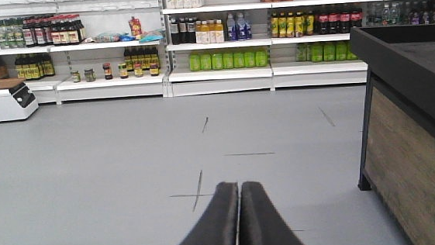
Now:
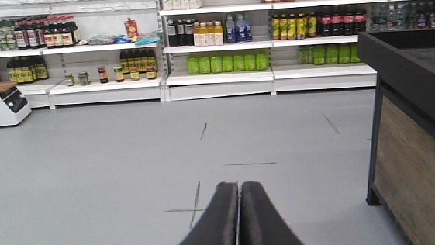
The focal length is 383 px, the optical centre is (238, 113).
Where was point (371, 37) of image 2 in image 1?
[362, 32]
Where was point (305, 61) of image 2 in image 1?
[303, 58]
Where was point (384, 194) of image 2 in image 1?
[373, 177]
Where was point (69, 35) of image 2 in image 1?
[75, 33]
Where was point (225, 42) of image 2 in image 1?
[225, 39]
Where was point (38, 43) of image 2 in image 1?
[45, 41]
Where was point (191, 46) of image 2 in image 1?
[193, 44]
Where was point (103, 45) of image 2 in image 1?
[108, 42]
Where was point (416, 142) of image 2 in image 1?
[400, 127]
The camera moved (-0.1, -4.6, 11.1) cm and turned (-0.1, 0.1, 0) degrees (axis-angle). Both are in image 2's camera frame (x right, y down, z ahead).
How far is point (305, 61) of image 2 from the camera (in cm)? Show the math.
In image 1: (303, 58)
Lens distortion: small
Without the rotation = (303, 58) rotated by (0.1, -0.1, 0) degrees = (302, 57)
Shift in y = 57 - 61 = -4 px, too small to triangulate
Estimated depth ≈ 336.4 cm
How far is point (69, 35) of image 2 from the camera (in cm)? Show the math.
In image 1: (75, 33)
Lens distortion: small
Without the rotation = (75, 33) rotated by (0.1, -0.1, 0) degrees = (74, 32)
Shift in x = 74 - 69 = 5 px, too small to triangulate
Estimated depth ≈ 301.6 cm
